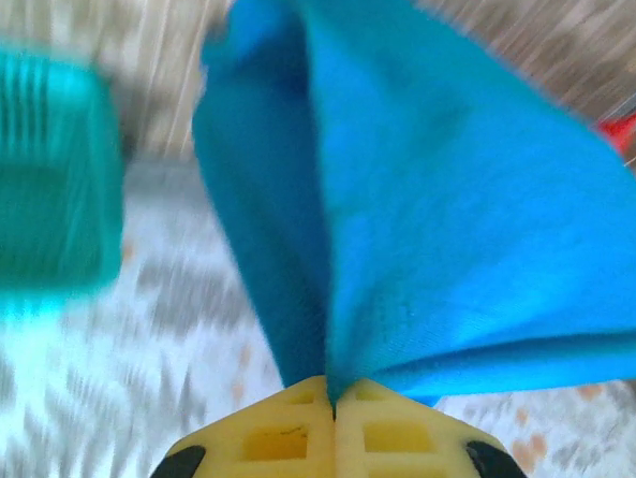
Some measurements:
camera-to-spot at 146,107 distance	0.480 m
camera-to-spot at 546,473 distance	0.512 m
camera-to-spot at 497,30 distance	0.531 m
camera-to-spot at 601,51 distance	0.616 m
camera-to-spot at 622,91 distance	0.715 m
